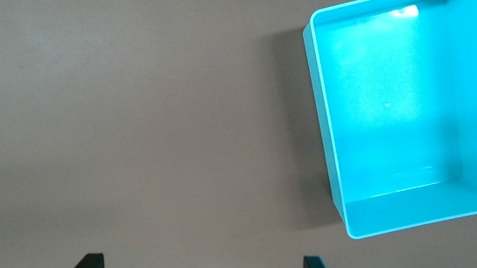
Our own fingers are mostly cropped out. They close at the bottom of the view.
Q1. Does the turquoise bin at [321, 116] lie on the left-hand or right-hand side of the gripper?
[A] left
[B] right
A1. B

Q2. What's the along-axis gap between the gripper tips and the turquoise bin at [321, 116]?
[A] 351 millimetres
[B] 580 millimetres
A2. A

